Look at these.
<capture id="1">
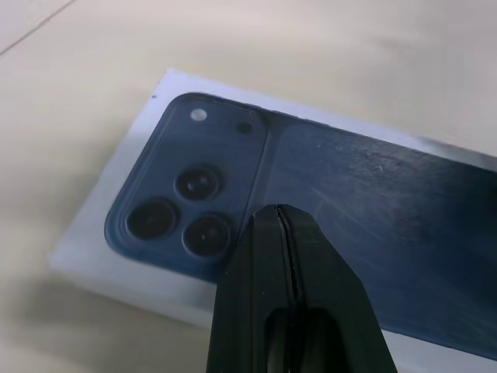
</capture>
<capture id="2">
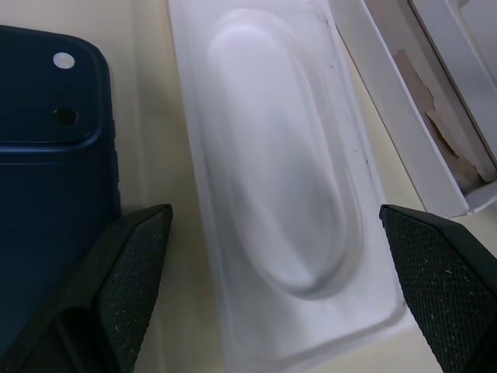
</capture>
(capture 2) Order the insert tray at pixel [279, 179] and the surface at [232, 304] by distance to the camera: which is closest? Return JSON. {"answer": "surface at [232, 304]"}
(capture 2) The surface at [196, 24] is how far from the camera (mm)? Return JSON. {"answer_mm": 139}
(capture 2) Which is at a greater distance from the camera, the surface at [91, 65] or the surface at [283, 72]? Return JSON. {"answer": "surface at [283, 72]"}
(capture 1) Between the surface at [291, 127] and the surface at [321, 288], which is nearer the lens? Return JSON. {"answer": "surface at [321, 288]"}
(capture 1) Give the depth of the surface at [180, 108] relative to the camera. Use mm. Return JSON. {"answer_mm": 124}
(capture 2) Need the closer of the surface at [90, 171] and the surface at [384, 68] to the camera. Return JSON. {"answer": "surface at [90, 171]"}
